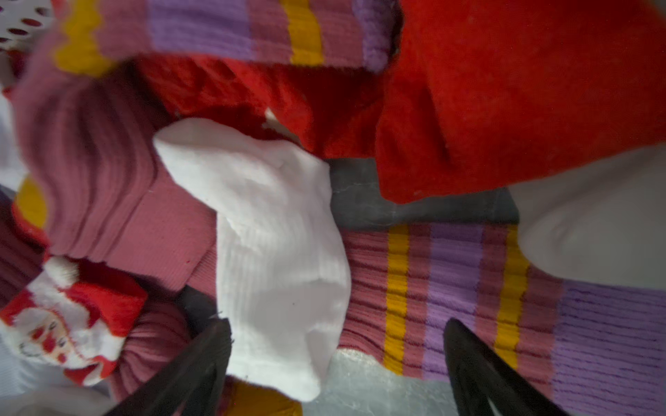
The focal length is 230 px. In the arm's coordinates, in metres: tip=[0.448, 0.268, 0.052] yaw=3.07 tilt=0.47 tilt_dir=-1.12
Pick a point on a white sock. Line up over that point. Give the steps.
White sock: pixel (280, 251)
Where the gripper would land: (342, 318)
Offset right in the image ≈ -0.027 m
Offset up in the image ≈ 0.029 m
Image right, in the arm's axes = (cos(yaw), sin(yaw)) = (cos(3.07), sin(3.07)) = (-0.997, 0.072)
Image up, in the arm's axes = (-sin(yaw), cos(yaw)) = (-0.072, -0.997)
Move = offset right * image right + offset up * image up = -0.027 * (-0.997, 0.072) + 0.029 * (-0.072, -0.997) = (0.025, -0.031) m
New position = tip + move = (0.448, 0.268) + (0.025, -0.031) = (0.473, 0.237) m
Distance to move = sqrt(0.025^2 + (-0.031)^2) = 0.040 m
Lined up already (within 0.02 m)? 0.040 >= 0.02, so no
